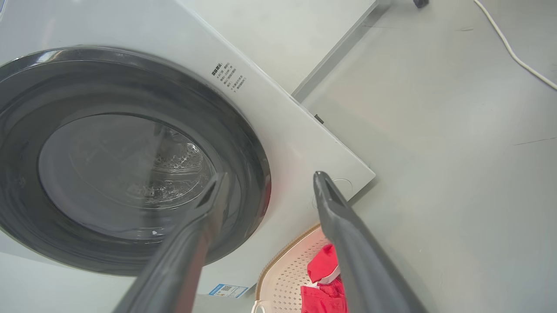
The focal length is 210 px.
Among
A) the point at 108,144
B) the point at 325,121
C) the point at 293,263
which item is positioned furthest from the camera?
the point at 325,121

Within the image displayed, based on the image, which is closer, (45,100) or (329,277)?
(45,100)

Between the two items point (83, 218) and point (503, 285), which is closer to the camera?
point (503, 285)

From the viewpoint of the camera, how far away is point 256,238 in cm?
57.0

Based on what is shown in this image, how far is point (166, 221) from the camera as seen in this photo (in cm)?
50.4

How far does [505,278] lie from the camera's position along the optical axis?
0.312 meters

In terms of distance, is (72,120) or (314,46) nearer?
(72,120)

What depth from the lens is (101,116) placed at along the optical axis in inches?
13.09

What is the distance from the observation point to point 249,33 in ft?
2.643

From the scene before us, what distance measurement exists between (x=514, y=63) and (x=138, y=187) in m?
0.860

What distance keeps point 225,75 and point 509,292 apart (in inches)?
21.90

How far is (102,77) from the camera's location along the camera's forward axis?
0.930 feet

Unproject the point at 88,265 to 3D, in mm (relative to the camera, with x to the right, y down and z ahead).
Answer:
(-422, 207, 454)

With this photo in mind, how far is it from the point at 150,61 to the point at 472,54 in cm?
72.2

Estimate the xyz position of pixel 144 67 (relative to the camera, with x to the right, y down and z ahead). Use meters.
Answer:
(-0.182, -0.143, 0.284)

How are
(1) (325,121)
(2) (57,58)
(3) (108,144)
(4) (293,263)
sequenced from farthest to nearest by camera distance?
(1) (325,121), (4) (293,263), (3) (108,144), (2) (57,58)

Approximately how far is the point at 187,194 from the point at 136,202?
0.363 ft

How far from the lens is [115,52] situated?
272mm

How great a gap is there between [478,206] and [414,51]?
0.549 metres

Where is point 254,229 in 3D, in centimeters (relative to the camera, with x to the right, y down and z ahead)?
(-5.8, 13.5, 50.8)

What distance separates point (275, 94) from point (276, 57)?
60.0 cm

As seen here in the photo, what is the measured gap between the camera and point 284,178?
0.485 meters

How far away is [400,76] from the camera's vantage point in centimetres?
67.2
